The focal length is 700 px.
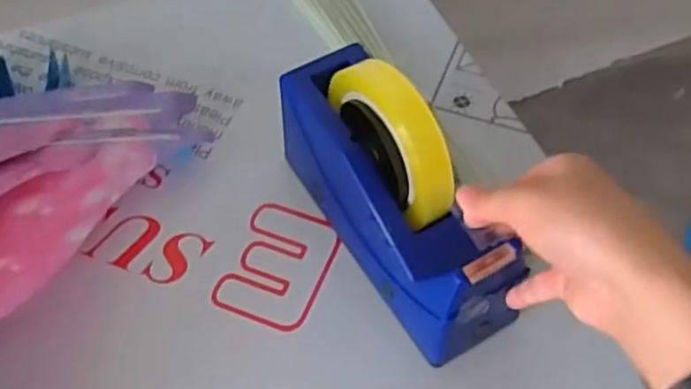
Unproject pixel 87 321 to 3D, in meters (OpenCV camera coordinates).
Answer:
(-0.177, 0.087, 0.482)

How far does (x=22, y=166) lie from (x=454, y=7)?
2.807ft

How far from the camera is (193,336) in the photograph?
48.0cm

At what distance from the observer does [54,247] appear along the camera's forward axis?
466 millimetres

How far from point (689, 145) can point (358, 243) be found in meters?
0.899

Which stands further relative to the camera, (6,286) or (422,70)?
(422,70)

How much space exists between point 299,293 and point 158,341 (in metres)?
0.102

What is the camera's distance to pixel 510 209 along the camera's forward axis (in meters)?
0.342

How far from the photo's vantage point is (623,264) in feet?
0.928

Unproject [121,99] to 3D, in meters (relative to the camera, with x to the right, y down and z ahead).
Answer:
(-0.174, -0.074, 0.547)

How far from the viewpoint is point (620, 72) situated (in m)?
1.240

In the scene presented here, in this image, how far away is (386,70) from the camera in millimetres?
423

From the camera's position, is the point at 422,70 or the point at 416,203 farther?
the point at 422,70

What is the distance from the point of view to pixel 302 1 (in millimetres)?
653

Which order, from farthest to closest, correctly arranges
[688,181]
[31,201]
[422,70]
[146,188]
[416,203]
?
[688,181] → [422,70] → [146,188] → [31,201] → [416,203]

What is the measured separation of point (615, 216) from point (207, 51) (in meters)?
0.433

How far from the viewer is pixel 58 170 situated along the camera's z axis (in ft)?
1.668

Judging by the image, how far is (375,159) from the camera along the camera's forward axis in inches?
17.17

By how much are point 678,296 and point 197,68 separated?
45.9 centimetres

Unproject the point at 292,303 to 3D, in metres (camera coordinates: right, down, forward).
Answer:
(-0.037, 0.075, 0.483)

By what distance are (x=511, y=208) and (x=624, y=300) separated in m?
0.073

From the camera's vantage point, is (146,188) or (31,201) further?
(146,188)

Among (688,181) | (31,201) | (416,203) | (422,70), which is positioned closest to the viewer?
(416,203)
